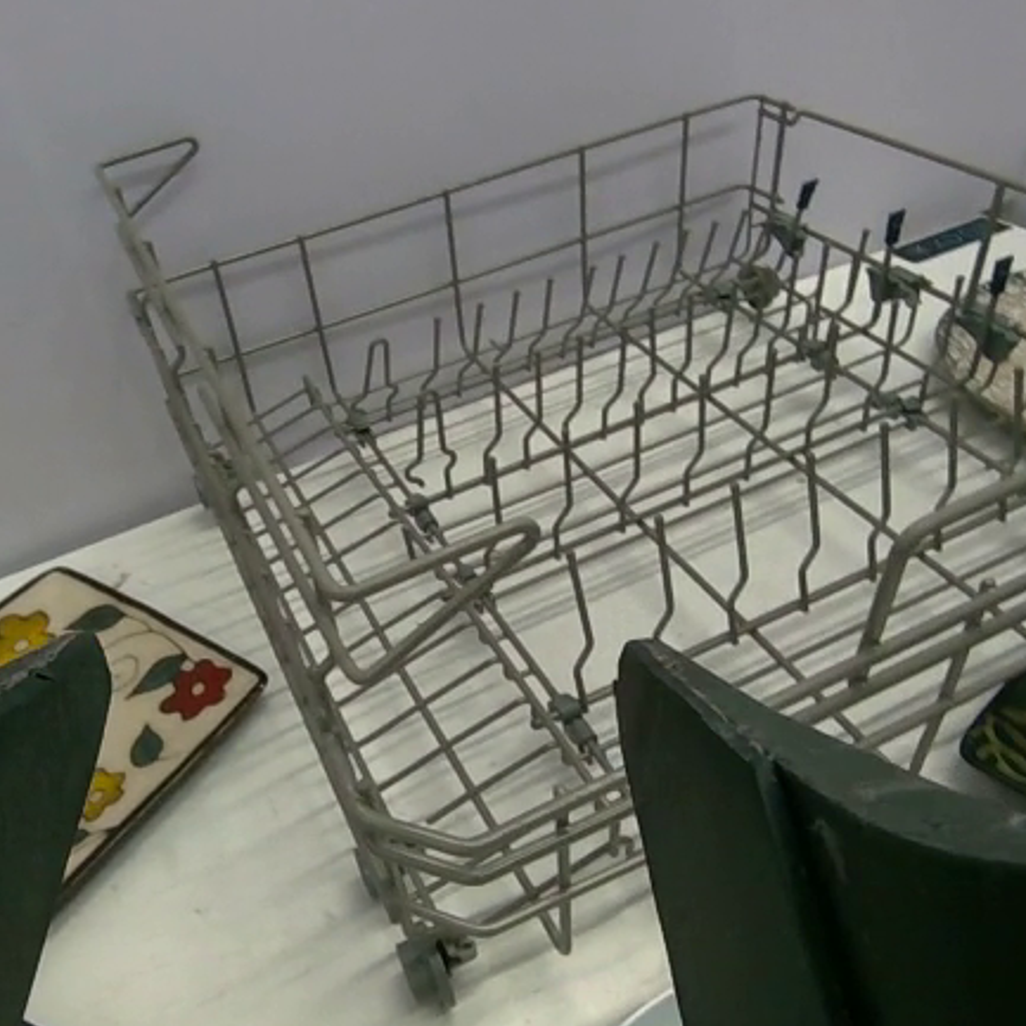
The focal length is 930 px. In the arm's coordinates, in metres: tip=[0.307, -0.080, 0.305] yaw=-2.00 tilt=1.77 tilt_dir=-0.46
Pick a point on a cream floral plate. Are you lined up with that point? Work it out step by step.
Cream floral plate: at (183, 688)
Going straight down, the gripper lands: below the image
Error right in the image ≈ -0.162 m
Error up in the image ≈ 0.262 m
Image right, in the arm's axes = (cos(yaw), sin(yaw)) = (cos(-2.00), sin(-2.00)) = (-0.416, -0.909)
Image up, in the arm's axes = (-sin(yaw), cos(yaw)) = (0.909, -0.416)
Move = error right × image right + error up × image up = -0.162 × (-0.416, -0.909) + 0.262 × (0.909, -0.416) = (0.306, 0.038) m
Goal = tip + move = (0.307, -0.080) + (0.306, 0.038) = (0.613, -0.042) m
Distance to move = √(0.306² + 0.038²) = 0.308 m
Lined up (within 0.02 m)? 0.308 ≥ 0.02, so no
